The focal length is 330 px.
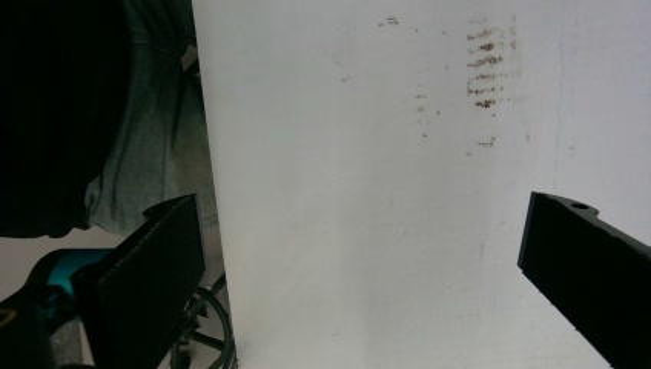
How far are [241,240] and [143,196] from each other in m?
0.167

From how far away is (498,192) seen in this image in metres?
0.292

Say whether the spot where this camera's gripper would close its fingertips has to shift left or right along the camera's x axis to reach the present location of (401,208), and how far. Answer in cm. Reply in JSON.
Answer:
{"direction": "right", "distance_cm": 5.9}

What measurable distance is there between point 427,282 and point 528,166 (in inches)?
5.33

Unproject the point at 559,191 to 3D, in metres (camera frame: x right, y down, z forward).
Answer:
(0.206, 0.007, 0.291)

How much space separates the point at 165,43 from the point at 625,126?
0.490 meters

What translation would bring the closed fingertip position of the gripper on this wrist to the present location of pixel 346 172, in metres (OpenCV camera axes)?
(0.010, -0.016, 0.181)

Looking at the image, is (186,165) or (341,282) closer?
(341,282)

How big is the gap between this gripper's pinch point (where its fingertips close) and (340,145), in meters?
0.181

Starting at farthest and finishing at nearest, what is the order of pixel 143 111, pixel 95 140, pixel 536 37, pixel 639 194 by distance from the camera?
pixel 143 111
pixel 95 140
pixel 639 194
pixel 536 37

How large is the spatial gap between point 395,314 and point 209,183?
0.257 meters

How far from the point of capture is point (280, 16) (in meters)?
0.272

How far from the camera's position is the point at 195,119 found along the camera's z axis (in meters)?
0.410

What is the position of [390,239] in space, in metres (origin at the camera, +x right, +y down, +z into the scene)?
(0.060, 0.050, 0.303)

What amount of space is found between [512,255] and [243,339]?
267 millimetres

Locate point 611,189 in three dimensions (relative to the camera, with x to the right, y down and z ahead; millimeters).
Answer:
(250, 5, 289)

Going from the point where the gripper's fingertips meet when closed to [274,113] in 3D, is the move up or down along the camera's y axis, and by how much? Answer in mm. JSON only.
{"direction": "up", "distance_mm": 67}

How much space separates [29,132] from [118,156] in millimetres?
82

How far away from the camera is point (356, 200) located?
0.297 meters

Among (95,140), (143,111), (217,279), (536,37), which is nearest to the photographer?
(536,37)

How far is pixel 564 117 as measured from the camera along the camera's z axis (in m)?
0.279

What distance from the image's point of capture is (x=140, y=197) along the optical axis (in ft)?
1.293

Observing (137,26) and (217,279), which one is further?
(217,279)

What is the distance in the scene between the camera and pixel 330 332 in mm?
323

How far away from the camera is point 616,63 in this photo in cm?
27.0

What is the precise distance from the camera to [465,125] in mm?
282
